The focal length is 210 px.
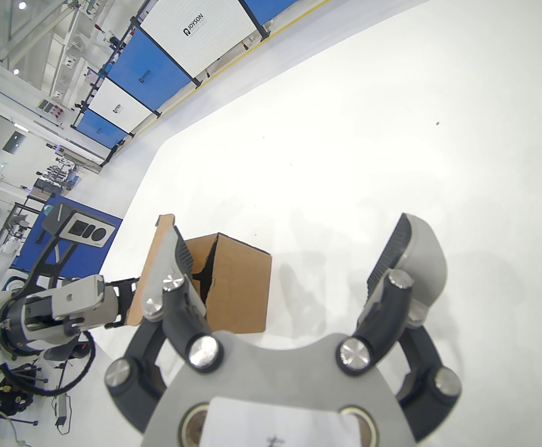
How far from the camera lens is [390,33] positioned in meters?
0.283

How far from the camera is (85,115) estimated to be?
13.372 ft

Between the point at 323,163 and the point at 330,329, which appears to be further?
the point at 323,163

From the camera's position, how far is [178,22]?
8.698 feet

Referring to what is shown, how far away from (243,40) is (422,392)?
394.7 cm

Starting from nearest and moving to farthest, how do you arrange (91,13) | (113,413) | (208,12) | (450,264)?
(450,264), (113,413), (208,12), (91,13)

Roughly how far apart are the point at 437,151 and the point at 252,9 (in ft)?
11.474

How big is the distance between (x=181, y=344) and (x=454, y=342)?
167mm

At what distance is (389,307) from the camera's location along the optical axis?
7.0 centimetres

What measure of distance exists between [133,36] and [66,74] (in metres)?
2.423

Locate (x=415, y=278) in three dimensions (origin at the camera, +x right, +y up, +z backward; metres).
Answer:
(0.059, -0.022, -0.081)

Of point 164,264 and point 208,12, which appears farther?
point 208,12

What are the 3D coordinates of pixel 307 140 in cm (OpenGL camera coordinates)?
(5.8, 12.0, -29.6)

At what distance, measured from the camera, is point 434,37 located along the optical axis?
0.765ft

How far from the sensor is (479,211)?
0.148 m

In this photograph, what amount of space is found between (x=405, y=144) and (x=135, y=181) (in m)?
3.659

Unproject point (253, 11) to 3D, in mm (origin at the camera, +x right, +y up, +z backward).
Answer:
(-222, 2713, -2449)

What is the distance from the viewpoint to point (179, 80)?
3564mm

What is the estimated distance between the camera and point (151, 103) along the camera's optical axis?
13.228 feet

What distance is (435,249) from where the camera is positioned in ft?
0.264

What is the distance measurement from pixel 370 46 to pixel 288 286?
1.238 ft

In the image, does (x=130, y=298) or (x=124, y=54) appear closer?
(x=130, y=298)

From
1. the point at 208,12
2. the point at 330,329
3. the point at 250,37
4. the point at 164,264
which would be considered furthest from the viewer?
the point at 250,37
